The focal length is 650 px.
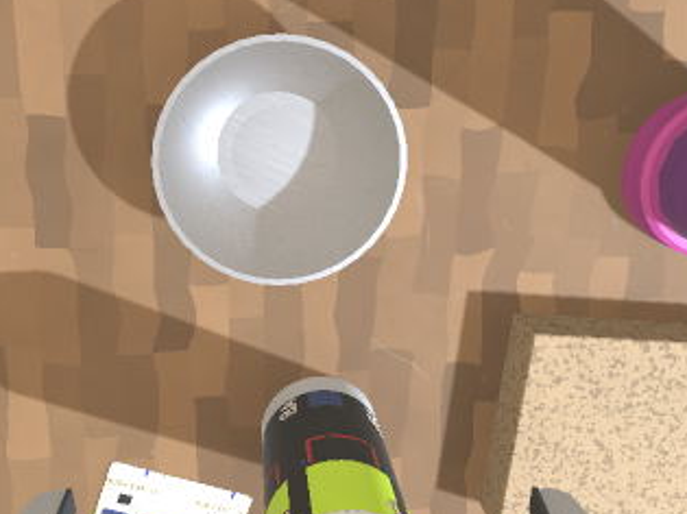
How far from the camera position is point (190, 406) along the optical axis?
0.375 m

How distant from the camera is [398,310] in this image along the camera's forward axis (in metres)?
0.374

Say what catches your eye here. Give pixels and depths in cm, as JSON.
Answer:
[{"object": "bowl", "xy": [280, 160], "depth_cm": 33.3}, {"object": "bottle", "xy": [336, 508], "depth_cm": 27.9}, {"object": "box", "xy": [627, 423], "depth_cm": 38.4}]

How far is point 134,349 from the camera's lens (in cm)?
35.9

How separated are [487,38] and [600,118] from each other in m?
0.078

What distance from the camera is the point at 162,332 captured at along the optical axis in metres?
0.358

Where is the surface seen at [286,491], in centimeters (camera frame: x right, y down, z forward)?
(-2.6, 10.5, 30.2)

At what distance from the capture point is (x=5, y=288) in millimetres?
337

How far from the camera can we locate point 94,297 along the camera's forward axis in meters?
0.346

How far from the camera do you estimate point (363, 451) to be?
12.60 inches

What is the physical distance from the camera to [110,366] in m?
0.360

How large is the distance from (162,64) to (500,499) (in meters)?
0.306

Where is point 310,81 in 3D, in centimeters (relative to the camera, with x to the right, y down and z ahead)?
(-1.6, -8.7, 31.4)

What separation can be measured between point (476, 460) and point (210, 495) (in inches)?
6.35
